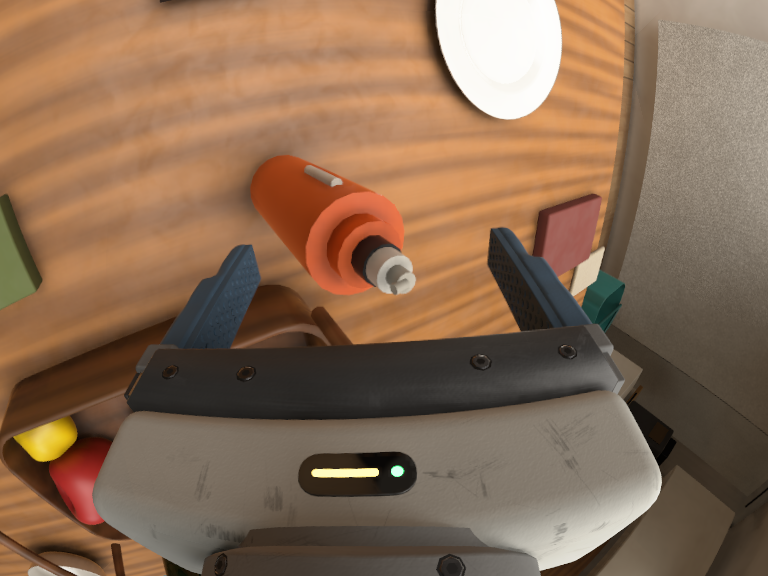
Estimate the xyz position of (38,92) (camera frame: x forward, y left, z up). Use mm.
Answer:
(164, 295, 167)

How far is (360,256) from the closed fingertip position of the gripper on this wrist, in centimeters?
2.6

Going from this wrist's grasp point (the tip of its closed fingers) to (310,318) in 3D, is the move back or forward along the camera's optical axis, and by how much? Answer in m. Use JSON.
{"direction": "forward", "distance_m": 0.180}

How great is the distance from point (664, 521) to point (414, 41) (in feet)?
10.596

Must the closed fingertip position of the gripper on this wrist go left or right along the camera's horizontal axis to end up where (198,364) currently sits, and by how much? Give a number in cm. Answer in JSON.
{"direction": "left", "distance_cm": 3.8}

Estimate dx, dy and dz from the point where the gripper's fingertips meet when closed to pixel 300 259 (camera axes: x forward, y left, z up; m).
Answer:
(0.051, 0.046, 0.001)

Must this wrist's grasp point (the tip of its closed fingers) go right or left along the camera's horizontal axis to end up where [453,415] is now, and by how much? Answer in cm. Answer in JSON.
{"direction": "right", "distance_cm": 1.9}

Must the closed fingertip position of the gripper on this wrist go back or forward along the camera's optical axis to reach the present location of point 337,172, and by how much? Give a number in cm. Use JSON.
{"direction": "forward", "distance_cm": 20.3}

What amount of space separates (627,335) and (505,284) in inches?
129.28

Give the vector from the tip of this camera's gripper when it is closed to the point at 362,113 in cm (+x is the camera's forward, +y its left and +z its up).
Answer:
(18.4, 1.7, 17.0)

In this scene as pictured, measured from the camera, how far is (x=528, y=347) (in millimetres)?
74

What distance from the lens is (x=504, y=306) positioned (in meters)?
0.670

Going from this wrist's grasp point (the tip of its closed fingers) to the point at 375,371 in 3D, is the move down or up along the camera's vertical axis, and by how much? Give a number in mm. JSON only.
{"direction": "down", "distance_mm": 33}

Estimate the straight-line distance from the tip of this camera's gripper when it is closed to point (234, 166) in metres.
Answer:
0.221

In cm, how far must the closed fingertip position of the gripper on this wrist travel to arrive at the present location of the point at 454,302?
43.2

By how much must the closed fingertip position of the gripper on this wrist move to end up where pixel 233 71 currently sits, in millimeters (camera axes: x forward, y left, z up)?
(97, 130, 180)

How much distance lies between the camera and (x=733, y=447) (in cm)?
171.6

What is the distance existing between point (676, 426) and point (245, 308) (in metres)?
3.660

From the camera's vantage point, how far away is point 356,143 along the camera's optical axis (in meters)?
0.360

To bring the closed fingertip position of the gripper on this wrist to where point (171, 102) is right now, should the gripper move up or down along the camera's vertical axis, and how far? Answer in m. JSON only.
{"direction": "up", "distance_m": 0.147}
